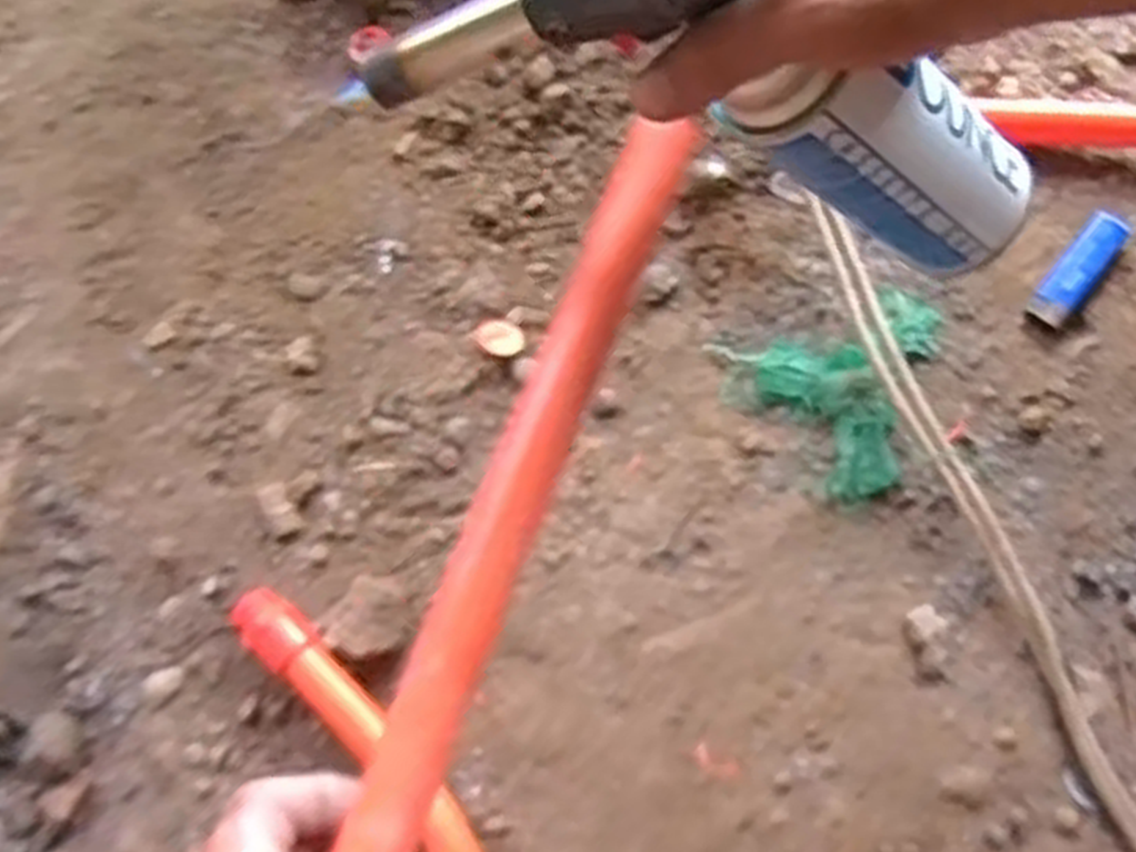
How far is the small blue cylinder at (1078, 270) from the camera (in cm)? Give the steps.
Edge pixels: (1119, 216), (1040, 322)
Actual size ≈ 8.2 cm
Size in the image = √((1119 - 1040)² + (322 - 216)²) = 132 px
Focal length ≈ 1130 px
Depth = focal length × actual size / size in the image = 1130 × 8.2 / 132 = 70.2 cm
